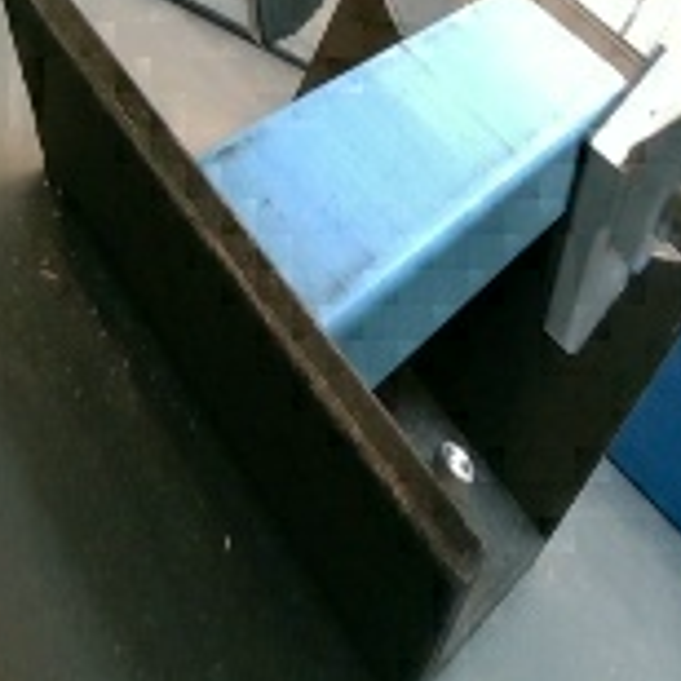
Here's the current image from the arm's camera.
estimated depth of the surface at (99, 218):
14 centimeters
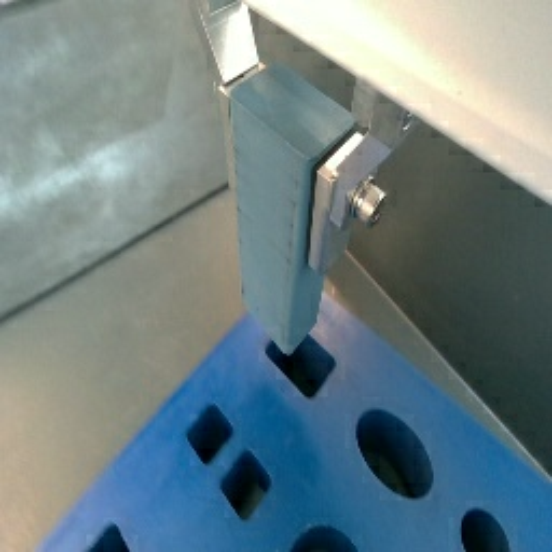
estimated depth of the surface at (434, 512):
18 centimeters
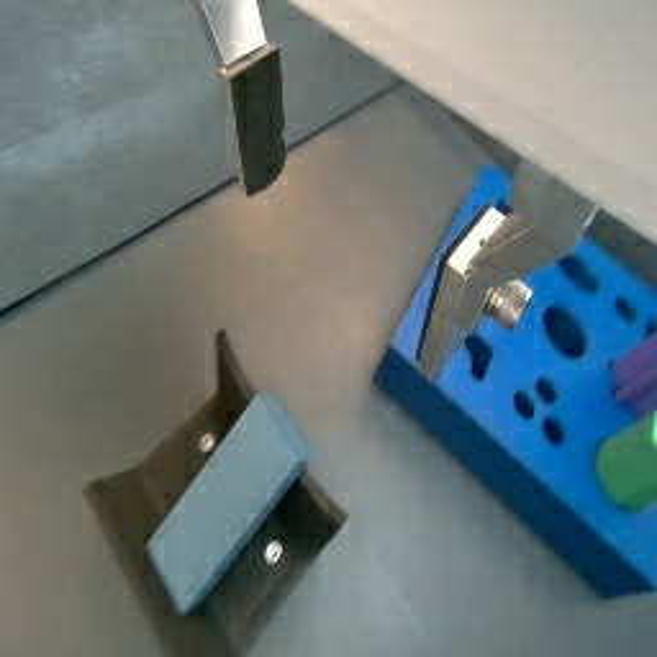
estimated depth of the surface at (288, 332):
36 centimeters
